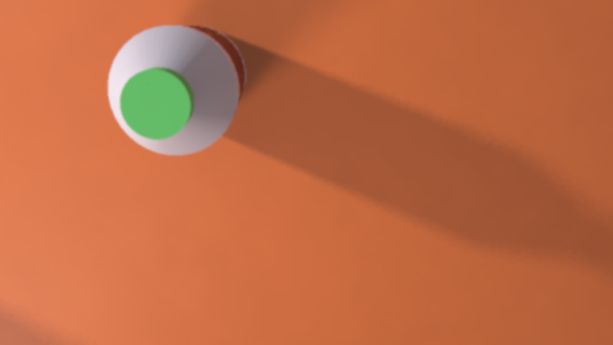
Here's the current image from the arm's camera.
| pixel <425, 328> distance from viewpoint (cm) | 43 |
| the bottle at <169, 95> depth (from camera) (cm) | 23 |
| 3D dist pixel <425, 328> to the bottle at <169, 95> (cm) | 30 |
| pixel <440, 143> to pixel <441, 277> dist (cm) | 11 |
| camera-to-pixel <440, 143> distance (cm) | 39 |
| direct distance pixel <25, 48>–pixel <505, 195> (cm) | 36 |
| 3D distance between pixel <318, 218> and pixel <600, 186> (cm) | 21 |
